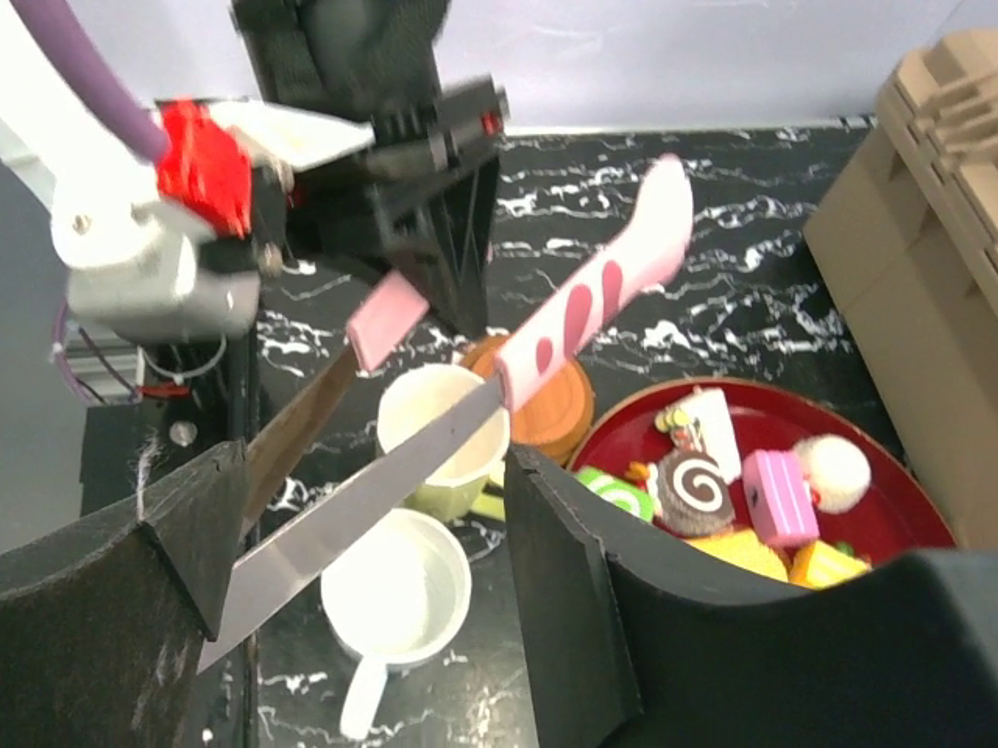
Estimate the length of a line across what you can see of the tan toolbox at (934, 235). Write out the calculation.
Actual size ≈ 33.7 cm
Endpoints: (934, 47), (934, 501)
Size in pixels = 501 − 47 = 454 px
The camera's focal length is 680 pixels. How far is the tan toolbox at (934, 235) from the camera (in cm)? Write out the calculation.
Distance = focal length × actual size ÷ size in pixels = 680 × 33.7 ÷ 454 = 50.5 cm
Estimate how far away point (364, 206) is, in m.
0.185
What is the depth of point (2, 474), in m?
0.504
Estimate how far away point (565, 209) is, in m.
0.665
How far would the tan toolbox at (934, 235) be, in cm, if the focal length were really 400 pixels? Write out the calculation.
Distance = focal length × actual size ÷ size in pixels = 400 × 33.7 ÷ 454 = 29.7 cm
